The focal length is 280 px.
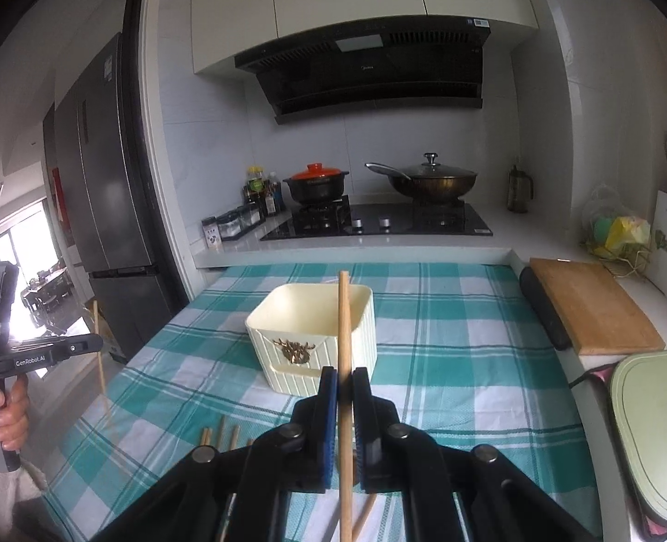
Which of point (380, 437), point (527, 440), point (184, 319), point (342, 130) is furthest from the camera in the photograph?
point (342, 130)

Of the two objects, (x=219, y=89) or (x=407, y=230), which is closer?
(x=407, y=230)

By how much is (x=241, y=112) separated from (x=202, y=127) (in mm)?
316

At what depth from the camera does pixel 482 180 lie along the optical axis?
42.89 inches

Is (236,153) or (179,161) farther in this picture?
(236,153)

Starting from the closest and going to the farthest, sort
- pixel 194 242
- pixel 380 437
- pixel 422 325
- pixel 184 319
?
pixel 380 437 < pixel 422 325 < pixel 184 319 < pixel 194 242

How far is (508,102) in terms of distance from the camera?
0.902 meters

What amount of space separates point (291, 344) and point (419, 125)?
1120 millimetres

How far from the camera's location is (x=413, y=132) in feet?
3.612

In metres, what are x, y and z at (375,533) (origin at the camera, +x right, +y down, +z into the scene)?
(0.041, 0.266, 0.195)

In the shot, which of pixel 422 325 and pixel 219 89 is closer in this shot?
pixel 422 325

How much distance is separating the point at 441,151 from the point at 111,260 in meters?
1.604

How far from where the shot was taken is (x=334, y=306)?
1.472 ft

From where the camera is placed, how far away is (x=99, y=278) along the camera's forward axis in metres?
1.173

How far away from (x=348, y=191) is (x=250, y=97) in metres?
0.719

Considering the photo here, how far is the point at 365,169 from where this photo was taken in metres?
1.236

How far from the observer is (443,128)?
3.454 ft

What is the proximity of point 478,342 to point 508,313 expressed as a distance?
0.123m

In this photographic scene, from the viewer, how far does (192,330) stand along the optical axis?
0.609 meters

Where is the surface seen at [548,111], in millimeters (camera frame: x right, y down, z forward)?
(705, -564, 634)

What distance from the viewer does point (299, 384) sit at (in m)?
0.383

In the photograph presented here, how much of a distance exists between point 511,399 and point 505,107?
119.4 cm

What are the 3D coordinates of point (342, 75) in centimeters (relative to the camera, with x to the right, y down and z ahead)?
(2.8, -77.8, 92.8)
